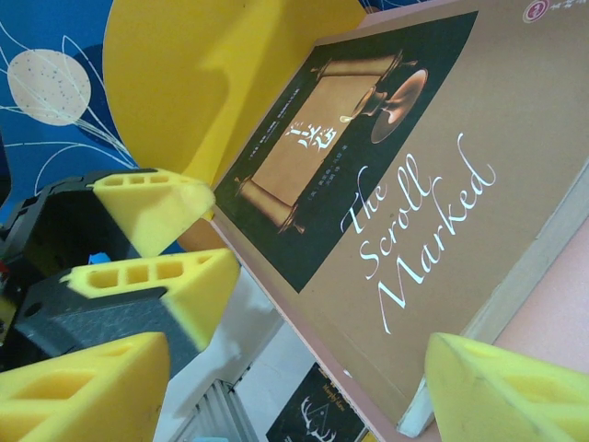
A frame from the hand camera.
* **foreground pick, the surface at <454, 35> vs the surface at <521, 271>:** The surface at <521, 271>
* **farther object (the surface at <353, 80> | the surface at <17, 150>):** The surface at <17, 150>
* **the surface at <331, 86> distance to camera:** 8.4 inches
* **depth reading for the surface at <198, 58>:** 9.2 inches
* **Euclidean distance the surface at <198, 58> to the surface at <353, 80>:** 4.1 inches
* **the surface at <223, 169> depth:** 10.4 inches
